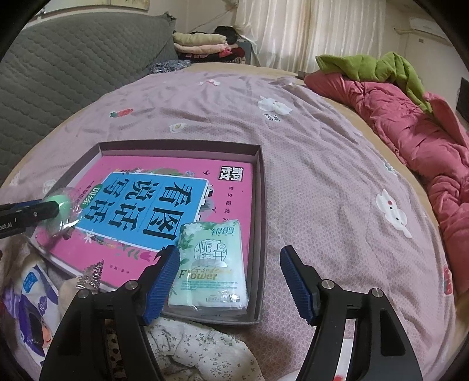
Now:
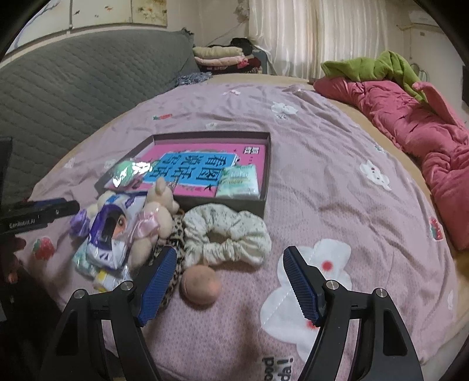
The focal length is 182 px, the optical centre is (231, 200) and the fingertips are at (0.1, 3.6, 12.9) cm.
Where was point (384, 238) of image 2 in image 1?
[402, 312]
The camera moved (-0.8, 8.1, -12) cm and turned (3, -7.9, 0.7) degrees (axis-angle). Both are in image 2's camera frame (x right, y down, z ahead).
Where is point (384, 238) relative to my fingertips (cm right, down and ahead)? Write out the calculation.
In image 1: (402, 312)
Lens distortion: too large to triangulate
Depth by eye ≈ 19.1 cm
Right of the camera ≈ 22.5 cm
Down from the camera ≈ 5.5 cm
Offset = (right, down, depth) − fingertips = (22.5, 5.5, 19.1) − (0.1, 3.6, 12.9) = (22.4, 1.9, 6.2) cm
Between the fingers? no
